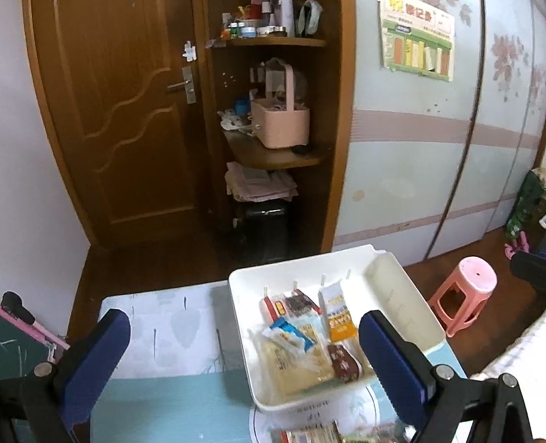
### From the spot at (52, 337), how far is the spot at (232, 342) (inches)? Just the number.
20.5

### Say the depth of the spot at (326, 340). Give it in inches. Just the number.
16.8

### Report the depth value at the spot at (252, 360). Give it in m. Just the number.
0.411

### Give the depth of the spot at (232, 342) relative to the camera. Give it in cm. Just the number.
44.4

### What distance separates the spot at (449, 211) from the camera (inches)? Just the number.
52.2

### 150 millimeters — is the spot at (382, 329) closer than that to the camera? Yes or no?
Yes.

